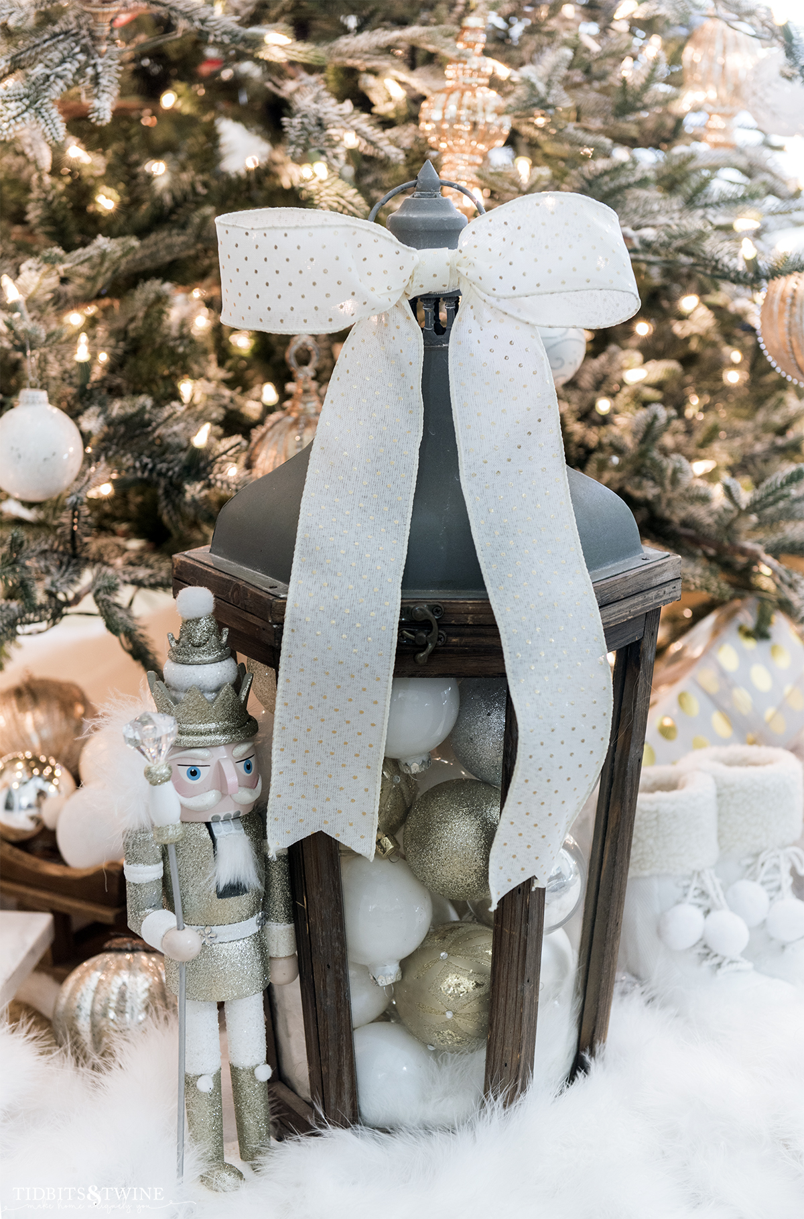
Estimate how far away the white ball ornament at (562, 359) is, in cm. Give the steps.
Edge pixels: (557, 327), (557, 386)
Actual size ≈ 6.7 cm
Apparent size = 386 - 327 = 59 px
Focal length ≈ 940 px
Depth = focal length * actual size / apparent size = 940 * 6.7 / 59 = 106.7 cm
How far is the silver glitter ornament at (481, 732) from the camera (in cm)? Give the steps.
Edge pixels: (485, 677), (479, 778)
Actual size ≈ 7.7 cm
Apparent size = sqrt((485 - 479)^2 + (778 - 677)^2) = 101 px
Depth = focal length * actual size / apparent size = 940 * 7.7 / 101 = 71.7 cm
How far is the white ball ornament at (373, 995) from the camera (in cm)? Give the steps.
Edge pixels: (351, 962), (356, 1028)
Actual size ≈ 5.5 cm
Apparent size = sqrt((356 - 351)^2 + (1028 - 962)^2) = 66 px
Depth = focal length * actual size / apparent size = 940 * 5.5 / 66 = 78.3 cm
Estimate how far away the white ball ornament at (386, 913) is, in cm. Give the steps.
Edge pixels: (380, 857), (380, 986)
Actual size ≈ 10.3 cm
Apparent size = 986 - 857 = 129 px
Depth = focal length * actual size / apparent size = 940 * 10.3 / 129 = 75.1 cm
